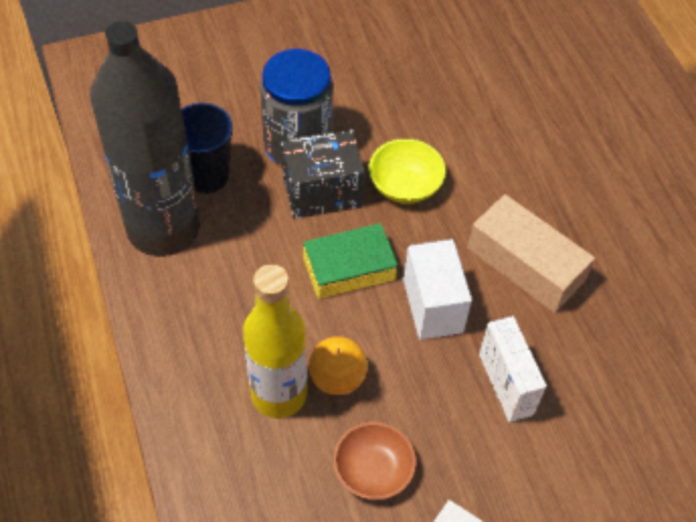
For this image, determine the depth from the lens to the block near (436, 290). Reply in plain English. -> 1098 mm.
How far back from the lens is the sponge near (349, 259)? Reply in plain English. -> The sponge near (349, 259) sits about 1162 mm away.
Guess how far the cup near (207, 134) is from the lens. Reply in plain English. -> The camera is 1240 mm from the cup near (207, 134).
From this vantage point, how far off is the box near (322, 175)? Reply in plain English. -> Close to 1181 mm.
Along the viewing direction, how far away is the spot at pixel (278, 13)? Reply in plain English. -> That's 1420 mm.
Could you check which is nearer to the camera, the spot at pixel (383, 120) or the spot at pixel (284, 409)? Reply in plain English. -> It looks like the spot at pixel (284, 409) is nearer.
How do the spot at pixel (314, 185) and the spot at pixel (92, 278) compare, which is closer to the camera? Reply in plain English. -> That's the spot at pixel (314, 185).
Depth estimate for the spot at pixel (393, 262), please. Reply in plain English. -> 1162 mm.
